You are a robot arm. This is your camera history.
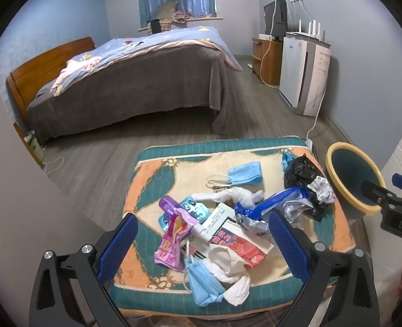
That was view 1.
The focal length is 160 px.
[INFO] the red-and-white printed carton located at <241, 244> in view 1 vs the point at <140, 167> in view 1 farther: the point at <140, 167> in view 1
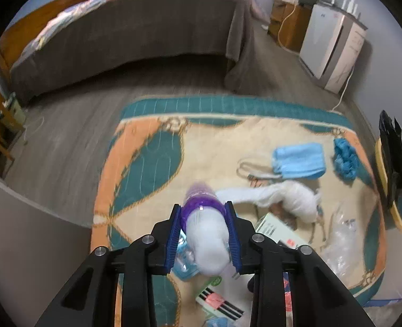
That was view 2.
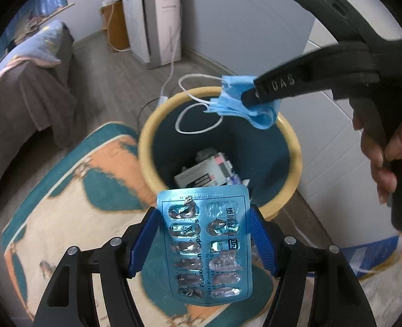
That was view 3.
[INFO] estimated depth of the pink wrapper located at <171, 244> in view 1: 261 millimetres
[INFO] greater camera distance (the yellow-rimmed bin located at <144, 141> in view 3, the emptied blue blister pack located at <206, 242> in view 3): the yellow-rimmed bin
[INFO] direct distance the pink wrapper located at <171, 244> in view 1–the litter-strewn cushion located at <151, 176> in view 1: 195 millimetres
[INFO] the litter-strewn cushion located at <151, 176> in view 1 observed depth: 402 millimetres
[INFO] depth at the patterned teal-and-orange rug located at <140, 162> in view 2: 215 millimetres
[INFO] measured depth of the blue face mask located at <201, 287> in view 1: 196 millimetres
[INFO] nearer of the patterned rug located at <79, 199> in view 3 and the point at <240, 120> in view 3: the patterned rug located at <79, 199> in view 3
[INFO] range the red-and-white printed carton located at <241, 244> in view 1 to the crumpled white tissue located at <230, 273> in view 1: 51 millimetres
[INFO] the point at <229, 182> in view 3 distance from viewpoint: 375 millimetres
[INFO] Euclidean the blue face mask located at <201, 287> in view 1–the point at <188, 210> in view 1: 159 millimetres
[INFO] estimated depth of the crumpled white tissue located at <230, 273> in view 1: 202 millimetres
